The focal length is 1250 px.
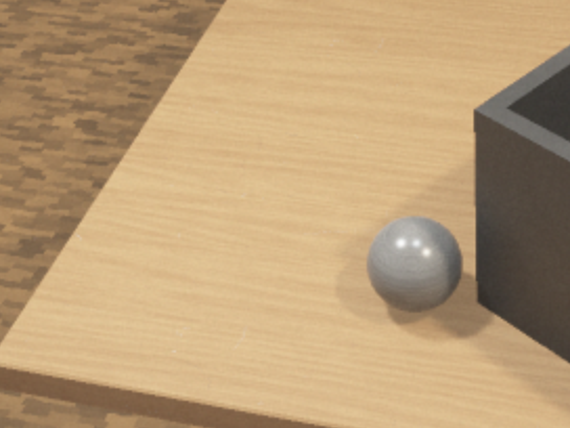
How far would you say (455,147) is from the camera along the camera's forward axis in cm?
100.0

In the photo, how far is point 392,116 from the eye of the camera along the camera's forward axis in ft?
3.411

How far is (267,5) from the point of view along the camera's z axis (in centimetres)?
118.9

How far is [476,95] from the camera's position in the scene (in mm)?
1049

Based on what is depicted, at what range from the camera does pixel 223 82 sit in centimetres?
110.2

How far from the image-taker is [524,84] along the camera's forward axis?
77.1 centimetres

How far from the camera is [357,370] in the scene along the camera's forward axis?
83.7 centimetres

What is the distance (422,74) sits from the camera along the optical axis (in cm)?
107.9
